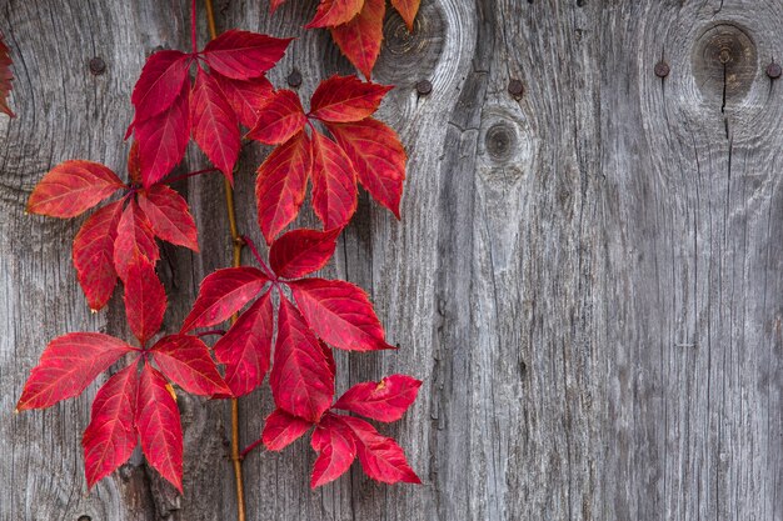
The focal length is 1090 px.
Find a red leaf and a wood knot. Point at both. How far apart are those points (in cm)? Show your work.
Red leaf: pixel (160, 426), depth ≈ 55.8 cm
Wood knot: pixel (724, 63), depth ≈ 61.9 cm
Difference in the image plane ≈ 36.5 cm
Depth difference = 61.9 - 55.8 = 6.1 cm
Distance = √(difference in the image plane² + depth difference²) = √(36.5² + 6.1²) = 37.0 cm
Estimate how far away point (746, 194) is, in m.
0.62
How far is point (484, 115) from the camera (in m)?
0.62
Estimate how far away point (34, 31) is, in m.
0.61
